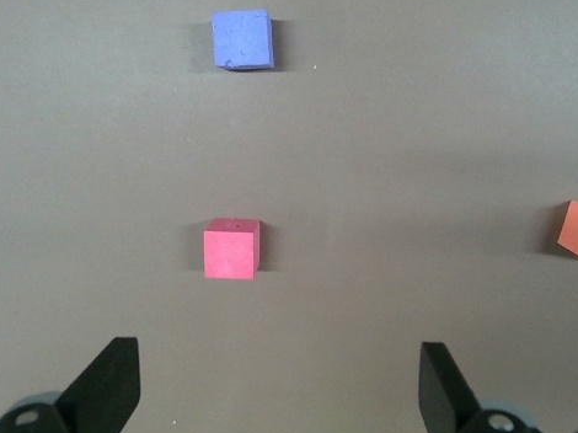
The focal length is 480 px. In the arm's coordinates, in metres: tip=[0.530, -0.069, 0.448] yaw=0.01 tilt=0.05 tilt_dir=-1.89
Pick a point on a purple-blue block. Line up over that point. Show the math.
Purple-blue block: pixel (241, 32)
Where the gripper would land: (308, 187)
Error right in the picture ≈ -0.069 m
Error up in the picture ≈ 0.183 m
Picture right, in the arm's axes = (cos(yaw), sin(yaw)) = (cos(0.01), sin(0.01)) = (1.000, 0.010)
Picture up, in the arm's axes = (-sin(yaw), cos(yaw)) = (-0.010, 1.000)
Move = error right × picture right + error up × picture up = -0.069 × (1.000, 0.010) + 0.183 × (-0.010, 1.000) = (-0.071, 0.182) m
Goal = tip + move = (0.530, -0.069) + (-0.071, 0.182) = (0.459, 0.113) m
Distance to move = √((-0.071)² + 0.182²) = 0.195 m
Already lined up (within 0.02 m)? 0.195 ≥ 0.02, so no
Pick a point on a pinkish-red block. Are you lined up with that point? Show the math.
Pinkish-red block: pixel (230, 239)
Where the gripper would land: (308, 187)
Error right in the picture ≈ -0.093 m
Error up in the picture ≈ -0.052 m
Picture right, in the arm's axes = (cos(yaw), sin(yaw)) = (cos(0.01), sin(0.01)) = (1.000, 0.010)
Picture up, in the arm's axes = (-sin(yaw), cos(yaw)) = (-0.010, 1.000)
Move = error right × picture right + error up × picture up = -0.093 × (1.000, 0.010) + (-0.052) × (-0.010, 1.000) = (-0.092, -0.053) m
Goal = tip + move = (0.530, -0.069) + (-0.092, -0.053) = (0.438, -0.122) m
Distance to move = √((-0.092)² + (-0.053)²) = 0.106 m
Lined up (within 0.02 m)? 0.106 ≥ 0.02, so no
